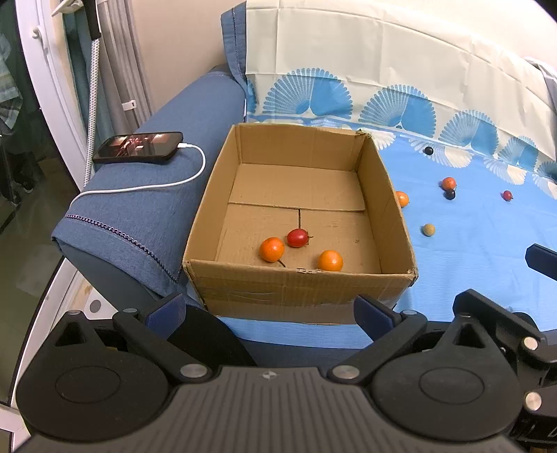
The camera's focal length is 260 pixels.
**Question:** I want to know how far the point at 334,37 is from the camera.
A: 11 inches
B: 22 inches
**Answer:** B: 22 inches

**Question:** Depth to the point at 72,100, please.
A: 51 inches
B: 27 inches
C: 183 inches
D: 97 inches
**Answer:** B: 27 inches

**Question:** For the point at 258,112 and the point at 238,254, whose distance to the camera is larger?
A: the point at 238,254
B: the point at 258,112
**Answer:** B: the point at 258,112

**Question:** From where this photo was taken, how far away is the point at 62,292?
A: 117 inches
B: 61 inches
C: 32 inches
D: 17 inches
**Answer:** C: 32 inches

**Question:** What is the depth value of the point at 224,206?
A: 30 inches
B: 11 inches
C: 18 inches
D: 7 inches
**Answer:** C: 18 inches

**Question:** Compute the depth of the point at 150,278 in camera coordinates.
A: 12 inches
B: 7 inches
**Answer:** A: 12 inches

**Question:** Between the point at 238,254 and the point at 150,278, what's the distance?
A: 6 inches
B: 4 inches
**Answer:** A: 6 inches

